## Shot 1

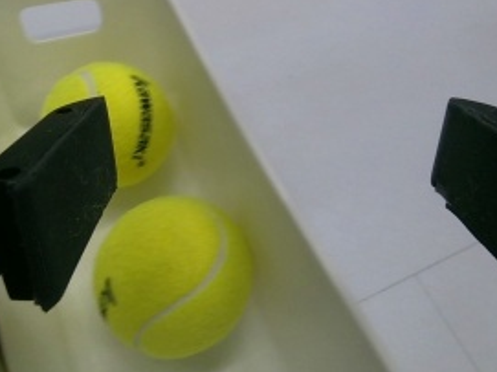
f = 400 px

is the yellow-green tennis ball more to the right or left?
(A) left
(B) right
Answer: (A) left
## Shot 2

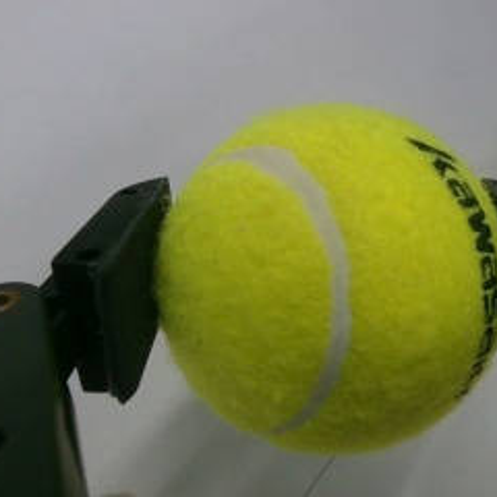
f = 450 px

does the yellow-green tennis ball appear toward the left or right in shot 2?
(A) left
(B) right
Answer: (B) right
